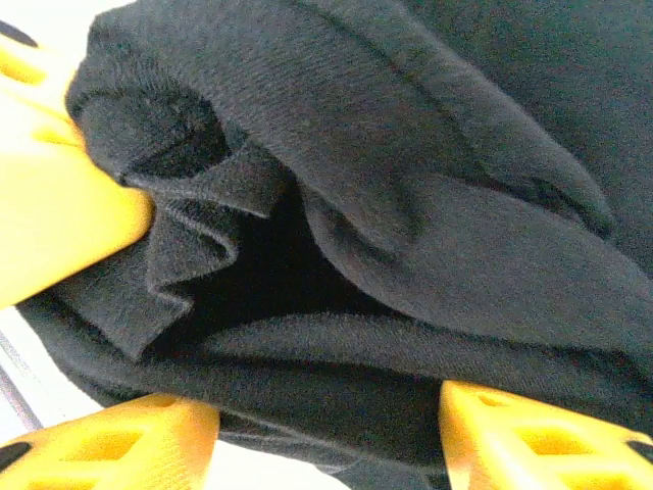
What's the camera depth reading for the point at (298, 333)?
The depth of the point at (298, 333) is 8.2 cm.
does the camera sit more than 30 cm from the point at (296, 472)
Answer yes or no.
no
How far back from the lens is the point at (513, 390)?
The camera is separated from the point at (513, 390) by 8.0 cm.
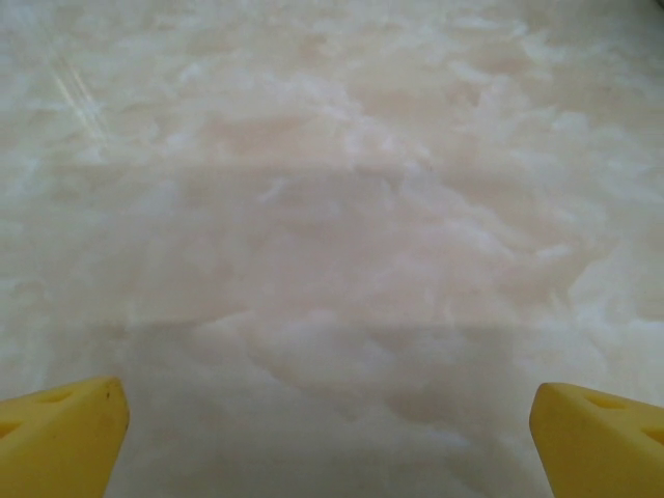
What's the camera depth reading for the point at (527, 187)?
The depth of the point at (527, 187) is 17.9 cm.
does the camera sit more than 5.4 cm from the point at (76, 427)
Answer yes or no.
yes
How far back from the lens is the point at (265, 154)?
The camera is separated from the point at (265, 154) by 19.2 cm.
